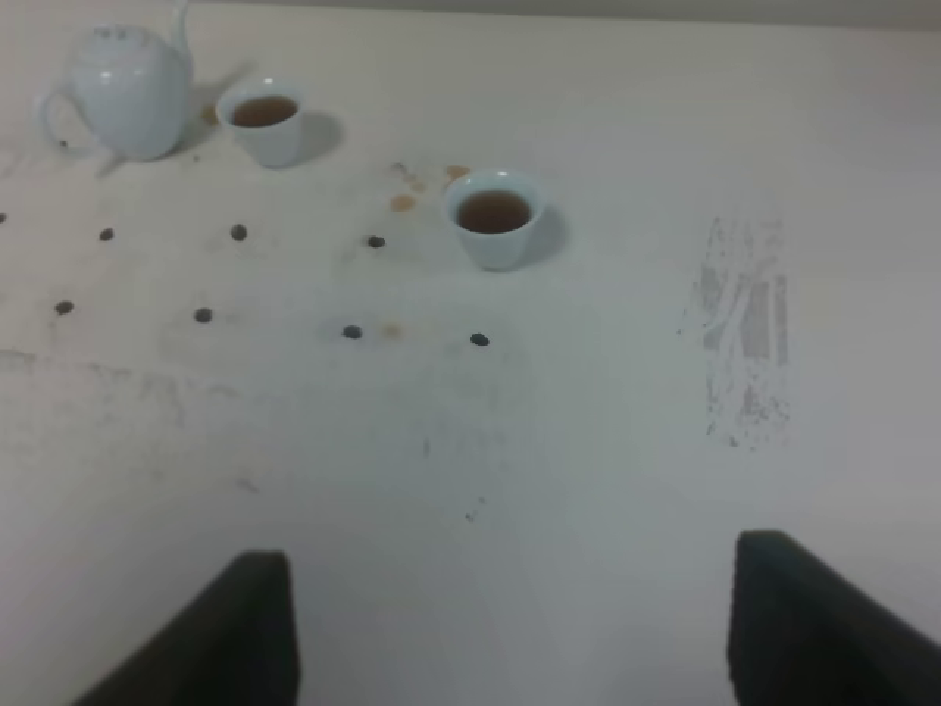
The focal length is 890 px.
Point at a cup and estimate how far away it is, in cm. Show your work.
Pixel: (494, 250)
Edge pixels: (474, 171), (523, 253)
Size in the image = √((523 − 474)² + (253 − 171)²) = 96 px
True size ≈ 5.6 cm
Distance = focal length × true size ÷ size in the image = 890 × 5.6 ÷ 96 = 51.9 cm
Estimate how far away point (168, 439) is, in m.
0.463
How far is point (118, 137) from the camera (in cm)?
59.1
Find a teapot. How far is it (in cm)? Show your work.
Pixel: (128, 80)
Edge pixels: (62, 80), (190, 80)
Size in the image = 190 − 62 = 128 px
True size ≈ 8.0 cm
Distance = focal length × true size ÷ size in the image = 890 × 8.0 ÷ 128 = 55.6 cm
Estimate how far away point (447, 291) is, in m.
0.520
